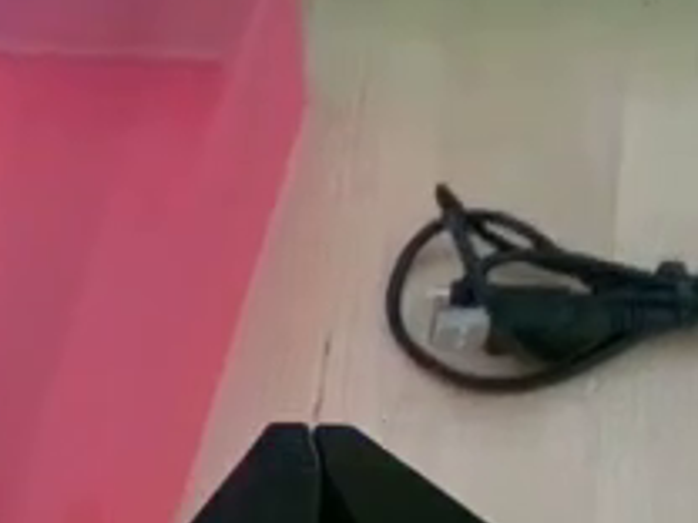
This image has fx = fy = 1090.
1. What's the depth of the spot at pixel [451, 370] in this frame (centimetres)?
Around 27.1 centimetres
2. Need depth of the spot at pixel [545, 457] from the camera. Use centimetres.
Around 25.9 centimetres
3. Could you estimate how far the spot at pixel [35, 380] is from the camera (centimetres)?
Around 28.9 centimetres
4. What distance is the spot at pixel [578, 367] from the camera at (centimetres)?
Around 26.7 centimetres
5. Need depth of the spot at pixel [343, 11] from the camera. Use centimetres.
Around 34.4 centimetres
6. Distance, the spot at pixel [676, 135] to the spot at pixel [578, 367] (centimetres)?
Around 7.4 centimetres
